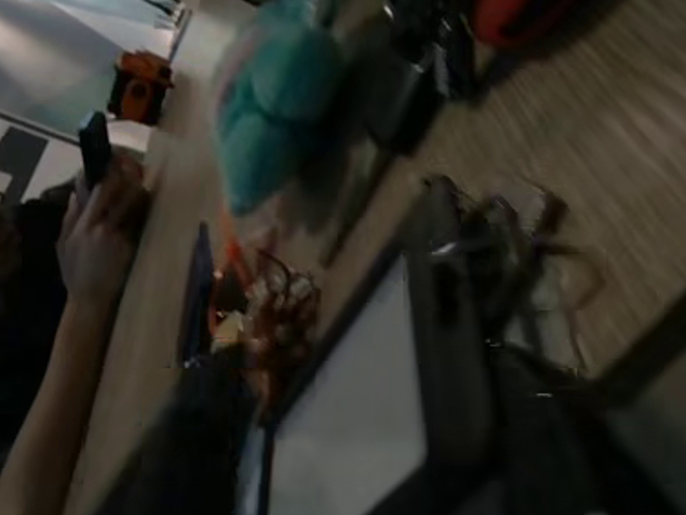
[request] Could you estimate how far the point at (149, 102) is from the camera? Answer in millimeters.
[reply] The depth is 1003 millimeters.
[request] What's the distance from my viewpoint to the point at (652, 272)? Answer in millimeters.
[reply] Roughly 100 millimeters from the viewpoint.
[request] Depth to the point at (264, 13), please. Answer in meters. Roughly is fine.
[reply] Depth: 0.25 meters.
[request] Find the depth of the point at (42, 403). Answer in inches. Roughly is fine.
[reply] Roughly 29 inches from the viewpoint.
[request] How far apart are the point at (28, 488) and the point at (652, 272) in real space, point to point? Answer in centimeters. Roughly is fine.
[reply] Around 73 centimeters, point to point.
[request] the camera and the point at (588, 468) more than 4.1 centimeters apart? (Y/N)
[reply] Y
